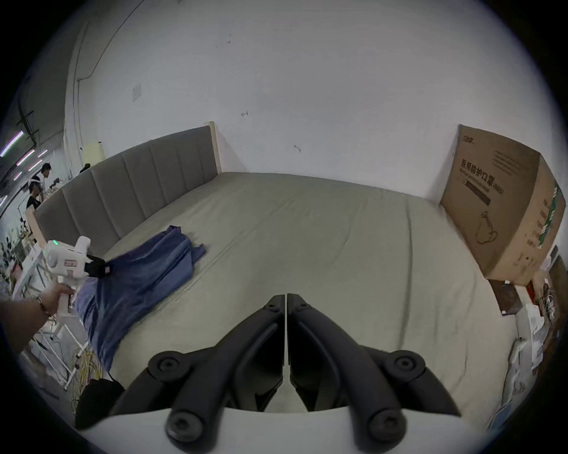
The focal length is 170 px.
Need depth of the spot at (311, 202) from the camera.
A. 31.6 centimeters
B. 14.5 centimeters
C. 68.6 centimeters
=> C
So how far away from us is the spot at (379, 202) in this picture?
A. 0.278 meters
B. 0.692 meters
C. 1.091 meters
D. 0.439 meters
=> B
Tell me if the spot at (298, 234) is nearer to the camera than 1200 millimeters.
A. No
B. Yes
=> B
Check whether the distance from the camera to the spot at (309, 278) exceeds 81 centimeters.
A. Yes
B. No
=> B
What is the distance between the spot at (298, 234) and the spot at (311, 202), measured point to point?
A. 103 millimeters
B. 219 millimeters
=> B
